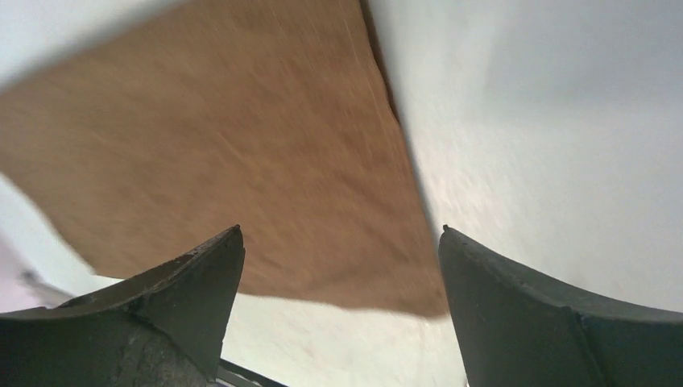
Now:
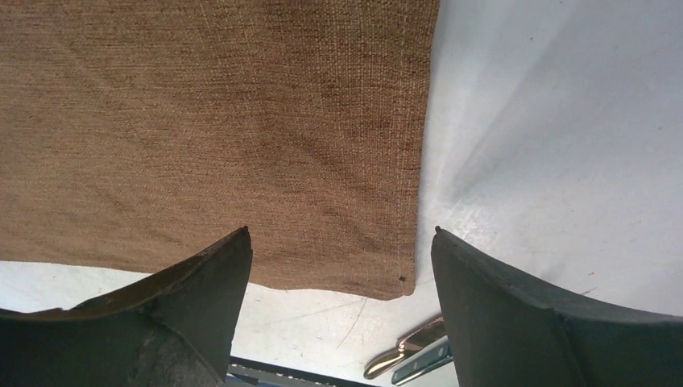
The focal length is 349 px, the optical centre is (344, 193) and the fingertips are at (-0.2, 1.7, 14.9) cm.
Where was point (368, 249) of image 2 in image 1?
[403, 263]
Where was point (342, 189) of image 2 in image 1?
[370, 207]
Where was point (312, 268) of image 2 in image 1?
[365, 285]
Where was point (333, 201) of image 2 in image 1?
[367, 219]
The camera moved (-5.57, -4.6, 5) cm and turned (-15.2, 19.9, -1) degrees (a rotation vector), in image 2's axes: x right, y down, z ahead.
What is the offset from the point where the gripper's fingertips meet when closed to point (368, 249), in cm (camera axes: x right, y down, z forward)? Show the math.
In image 1: (403, 263)
Lens distortion: small
Without the rotation = (403, 263) rotated by (15.2, -19.9, 1) degrees = (279, 169)
Disparity in x = 279 − 368 = -89 px
Pixels from centre = 279 − 344 = -65 px
Depth = (focal length × move right − pixels from centre × move ahead) / disparity = (349 × (-5.57) − (-65) × 5) / (-89) = (-1943.93 − (-325)) / (-89) = -1618.93 / (-89) = 18.2 cm
Right of the camera = (x − centre x) × depth / focal length = (368 − 344) × 18.2 / 349 = 1.3 cm
Down from the camera = (y − centre y) × depth / focal length = (249 − 193) × 18.2 / 349 = 2.9 cm
Offset = (right, down, depth) − fingertips = (1.3, 2.9, 18.2) − (-0.2, 1.7, 14.9) = (1.5, 1.2, 3.3) cm
Between the fingers? no
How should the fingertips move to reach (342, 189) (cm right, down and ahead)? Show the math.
In image 1: (370, 207)
Lens distortion: small
Without the rotation = (370, 207) rotated by (15.2, -19.9, 1) degrees = (245, 110)
Disparity in x = 245 − 342 = -97 px
Pixels from centre = 245 − 344 = -99 px
Depth = (focal length × move right − pixels from centre × move ahead) / disparity = (349 × (-5.57) − (-99) × 5) / (-97) = (-1943.93 − (-495)) / (-97) = -1448.93 / (-97) = 14.9 cm
Right of the camera = (x − centre x) × depth / focal length = (342 − 344) × 14.9 / 349 = -0.1 cm
Down from the camera = (y − centre y) × depth / focal length = (189 − 193) × 14.9 / 349 = -0.2 cm
Offset = (right, down, depth) − fingertips = (-0.1, -0.2, 14.9) − (-0.2, 1.7, 14.9) = (0.1, -1.9, 0.0) cm
Between the fingers? maybe
